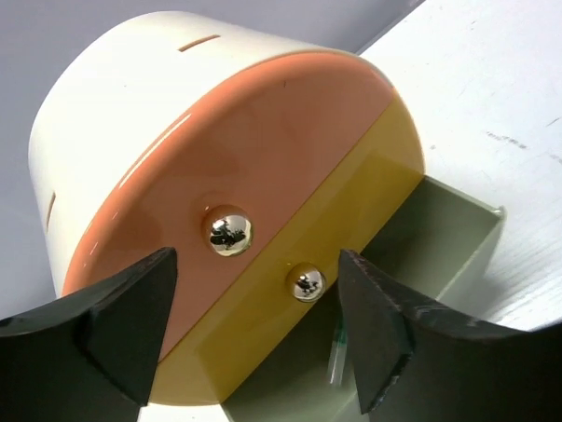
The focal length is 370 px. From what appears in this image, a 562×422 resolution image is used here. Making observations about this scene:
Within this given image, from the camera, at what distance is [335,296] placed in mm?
237

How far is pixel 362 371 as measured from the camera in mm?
112

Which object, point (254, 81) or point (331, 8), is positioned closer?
point (254, 81)

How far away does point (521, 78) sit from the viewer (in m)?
0.351

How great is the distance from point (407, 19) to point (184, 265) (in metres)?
0.450

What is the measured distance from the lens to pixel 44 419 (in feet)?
0.218

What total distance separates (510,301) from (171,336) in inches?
9.68

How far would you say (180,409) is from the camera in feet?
1.214

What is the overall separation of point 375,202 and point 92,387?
0.606ft

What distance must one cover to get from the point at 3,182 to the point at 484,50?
0.565m

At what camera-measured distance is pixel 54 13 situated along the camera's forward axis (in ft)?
1.125

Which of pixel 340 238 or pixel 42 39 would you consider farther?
pixel 42 39

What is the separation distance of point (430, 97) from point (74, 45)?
14.77 inches

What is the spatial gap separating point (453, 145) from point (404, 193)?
5.86 inches

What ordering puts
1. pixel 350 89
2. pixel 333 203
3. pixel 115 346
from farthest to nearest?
pixel 333 203 > pixel 350 89 > pixel 115 346

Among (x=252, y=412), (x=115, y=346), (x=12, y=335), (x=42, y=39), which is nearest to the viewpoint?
(x=12, y=335)

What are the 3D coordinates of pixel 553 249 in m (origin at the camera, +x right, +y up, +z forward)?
(0.203, -0.029, 0.277)

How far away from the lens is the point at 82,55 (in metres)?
0.224

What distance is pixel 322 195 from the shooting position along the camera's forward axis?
0.196 metres

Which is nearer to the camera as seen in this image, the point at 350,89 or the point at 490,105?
the point at 350,89

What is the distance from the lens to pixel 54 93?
22.3 cm

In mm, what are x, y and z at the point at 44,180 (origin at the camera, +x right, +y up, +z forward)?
(-125, 16, 187)

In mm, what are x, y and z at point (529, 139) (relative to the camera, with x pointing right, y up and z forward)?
(216, 62, 322)
